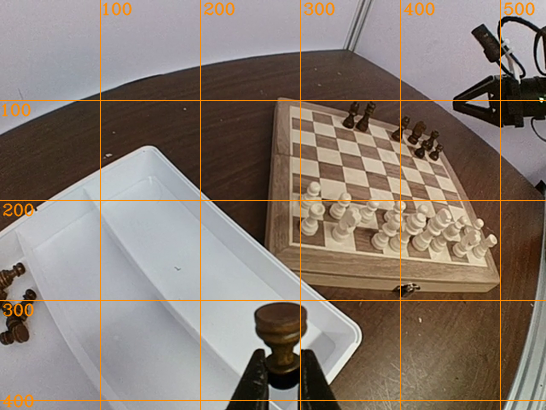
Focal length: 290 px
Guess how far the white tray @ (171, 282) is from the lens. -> 22.8 centimeters
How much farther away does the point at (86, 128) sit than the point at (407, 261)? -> 6.2 centimeters
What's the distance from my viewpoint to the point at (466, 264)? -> 28.2 centimeters
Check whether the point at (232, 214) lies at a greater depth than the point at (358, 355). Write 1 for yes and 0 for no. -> 1
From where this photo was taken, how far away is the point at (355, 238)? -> 27.1 centimeters
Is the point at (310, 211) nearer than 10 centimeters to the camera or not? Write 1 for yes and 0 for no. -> 0
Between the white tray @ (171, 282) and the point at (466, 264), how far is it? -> 31.3 centimeters
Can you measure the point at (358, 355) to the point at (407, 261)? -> 10.6 centimeters
